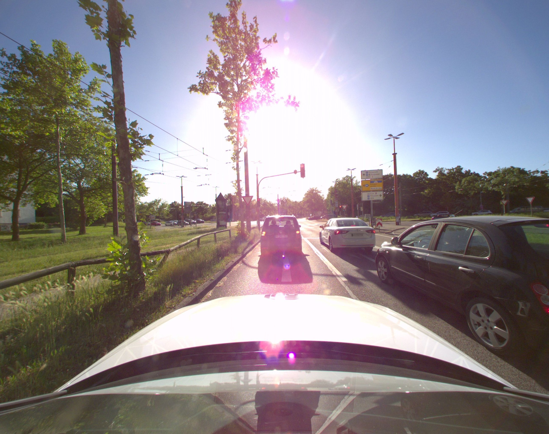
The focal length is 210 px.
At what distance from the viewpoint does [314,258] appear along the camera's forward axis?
298 inches

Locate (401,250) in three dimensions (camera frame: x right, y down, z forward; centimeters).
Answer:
(244, 67, 406)

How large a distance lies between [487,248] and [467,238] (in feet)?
2.46

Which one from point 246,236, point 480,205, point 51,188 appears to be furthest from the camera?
point 480,205

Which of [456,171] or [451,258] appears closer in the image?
[451,258]

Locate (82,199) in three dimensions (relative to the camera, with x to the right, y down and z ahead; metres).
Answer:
(-25.72, -2.12, 27.03)

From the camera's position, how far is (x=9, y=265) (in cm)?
696

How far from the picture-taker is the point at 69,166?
23260 mm

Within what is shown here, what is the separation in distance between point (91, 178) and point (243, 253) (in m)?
27.7

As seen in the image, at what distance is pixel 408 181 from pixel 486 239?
68452 mm

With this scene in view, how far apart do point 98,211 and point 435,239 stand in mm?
42035

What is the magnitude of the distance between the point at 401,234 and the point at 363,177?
64.5 feet

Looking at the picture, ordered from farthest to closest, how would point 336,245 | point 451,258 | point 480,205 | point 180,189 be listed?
1. point 480,205
2. point 180,189
3. point 336,245
4. point 451,258

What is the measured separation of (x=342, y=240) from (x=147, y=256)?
665cm

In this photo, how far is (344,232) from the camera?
822 cm

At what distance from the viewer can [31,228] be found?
35243 millimetres

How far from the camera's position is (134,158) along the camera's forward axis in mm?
3867

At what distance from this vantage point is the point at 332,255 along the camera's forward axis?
782 centimetres

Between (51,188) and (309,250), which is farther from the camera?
(51,188)

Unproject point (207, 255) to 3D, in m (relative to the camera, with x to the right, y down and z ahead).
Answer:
(-2.30, 1.29, 6.70)

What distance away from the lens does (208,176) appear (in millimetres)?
22091

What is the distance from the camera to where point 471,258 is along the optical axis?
2578 millimetres

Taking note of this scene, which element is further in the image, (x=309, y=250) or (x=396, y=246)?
(x=309, y=250)
